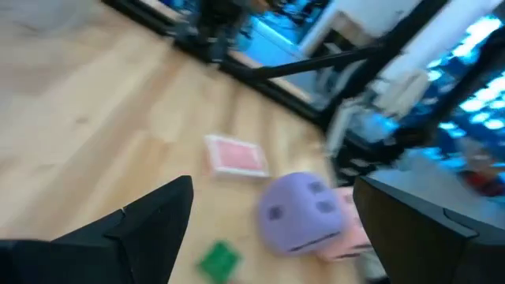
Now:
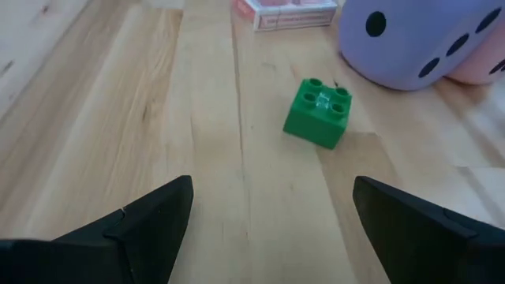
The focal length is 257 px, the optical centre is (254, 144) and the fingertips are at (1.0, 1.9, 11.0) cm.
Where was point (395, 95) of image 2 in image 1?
[275, 257]
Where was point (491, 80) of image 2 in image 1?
[339, 261]
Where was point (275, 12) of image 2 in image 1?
[226, 172]
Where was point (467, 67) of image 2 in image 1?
[326, 251]
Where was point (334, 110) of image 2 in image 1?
[226, 266]
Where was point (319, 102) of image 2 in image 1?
[219, 260]
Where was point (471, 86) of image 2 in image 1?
[325, 262]
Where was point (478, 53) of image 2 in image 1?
[333, 245]
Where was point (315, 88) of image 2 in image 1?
[220, 250]
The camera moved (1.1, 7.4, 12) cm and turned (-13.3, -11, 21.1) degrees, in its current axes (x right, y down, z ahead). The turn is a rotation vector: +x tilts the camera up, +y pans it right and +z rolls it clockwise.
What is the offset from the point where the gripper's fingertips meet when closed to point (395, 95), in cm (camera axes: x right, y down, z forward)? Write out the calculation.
In image 1: (275, 257)
Lens distortion: small
Corrected for the turn = (275, 257) rotated by (13.3, 11, -21.1) degrees = (351, 173)
Disparity in y = 173 - 95 = 78 px
Pixels from centre = 173 - 144 = 29 px
Depth = (focal length * move down - pixels from centre * move ahead) / disparity = (257 * 7.4 - 29 * 12) / 78 = (1901.8 - 348) / 78 = 1553.8 / 78 = 19.9 cm
Right of the camera ~ 11.1 cm
Down from the camera ~ -3.8 cm
Offset = (right, down, depth) - fingertips = (11.1, -3.8, 19.9) - (1.0, 1.9, 11.0) = (10.1, -5.7, 8.9) cm
If I closed now, would that point be between the fingertips? no
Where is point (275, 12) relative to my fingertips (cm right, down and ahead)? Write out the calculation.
In image 1: (226, 172)
Lens distortion: small
Corrected for the turn = (226, 172) rotated by (13.3, 11, -21.1) degrees = (276, 112)
Disparity in y = 112 - 12 = 100 px
Pixels from centre = 112 - 144 = -32 px
Depth = (focal length * move down - pixels from centre * move ahead) / disparity = (257 * 7.4 - (-32) * 12) / 100 = (1901.8 - (-384)) / 100 = 2285.8 / 100 = 22.9 cm
Right of the camera ~ 1.9 cm
Down from the camera ~ -12.0 cm
Offset = (right, down, depth) - fingertips = (1.9, -12.0, 22.9) - (1.0, 1.9, 11.0) = (0.9, -13.9, 11.9) cm
If I closed now, would that point be between the fingertips? no
